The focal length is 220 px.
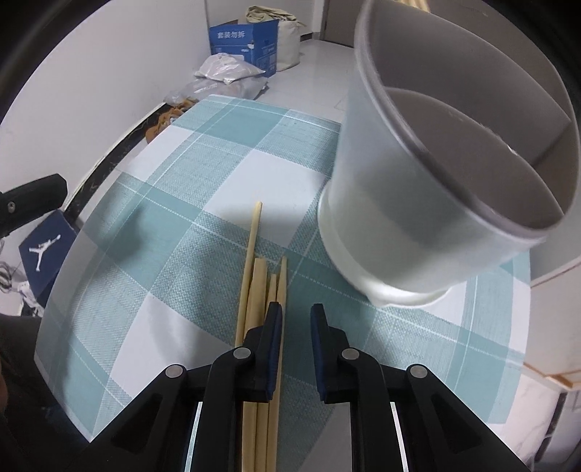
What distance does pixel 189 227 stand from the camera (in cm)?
14.8

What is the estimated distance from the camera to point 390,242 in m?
0.081

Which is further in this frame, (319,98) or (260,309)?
(319,98)

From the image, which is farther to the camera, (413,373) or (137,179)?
(137,179)

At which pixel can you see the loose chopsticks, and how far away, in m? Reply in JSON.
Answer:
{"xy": [256, 291], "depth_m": 0.131}

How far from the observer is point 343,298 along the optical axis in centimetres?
13.7

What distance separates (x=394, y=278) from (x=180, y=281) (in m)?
0.128

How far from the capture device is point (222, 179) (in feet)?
0.549

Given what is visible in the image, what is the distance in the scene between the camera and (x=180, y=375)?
6.3 centimetres

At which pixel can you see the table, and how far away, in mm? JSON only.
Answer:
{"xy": [225, 182], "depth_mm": 166}

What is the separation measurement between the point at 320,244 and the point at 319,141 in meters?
0.107

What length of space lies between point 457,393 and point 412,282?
0.113 meters

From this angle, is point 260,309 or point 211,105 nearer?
point 260,309

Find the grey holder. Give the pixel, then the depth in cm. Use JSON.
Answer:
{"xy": [436, 203], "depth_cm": 5.2}

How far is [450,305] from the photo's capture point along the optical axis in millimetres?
138

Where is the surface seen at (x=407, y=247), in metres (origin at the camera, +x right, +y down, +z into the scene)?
(0.041, -0.002, 0.076)

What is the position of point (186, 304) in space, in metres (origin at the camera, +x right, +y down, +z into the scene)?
(-0.071, 0.033, 0.128)

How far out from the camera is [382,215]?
0.075 metres

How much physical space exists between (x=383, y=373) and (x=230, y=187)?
15.9 centimetres

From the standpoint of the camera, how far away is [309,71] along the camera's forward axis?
1078 millimetres
